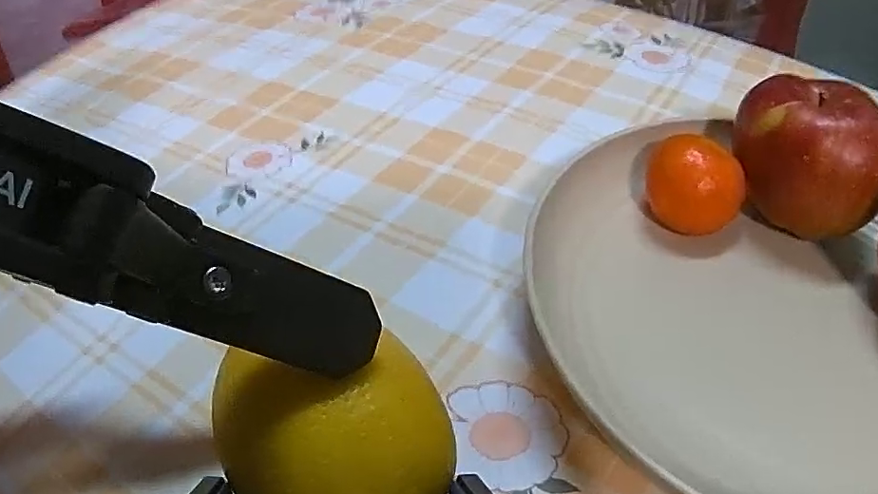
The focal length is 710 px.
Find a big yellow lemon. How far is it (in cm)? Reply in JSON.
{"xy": [338, 470], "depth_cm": 12.8}
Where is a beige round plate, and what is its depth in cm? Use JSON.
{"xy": [745, 359], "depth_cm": 20.1}
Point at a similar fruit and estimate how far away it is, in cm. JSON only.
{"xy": [693, 174], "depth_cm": 22.5}
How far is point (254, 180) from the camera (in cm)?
30.6
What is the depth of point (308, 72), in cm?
37.2
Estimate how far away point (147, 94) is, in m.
0.379
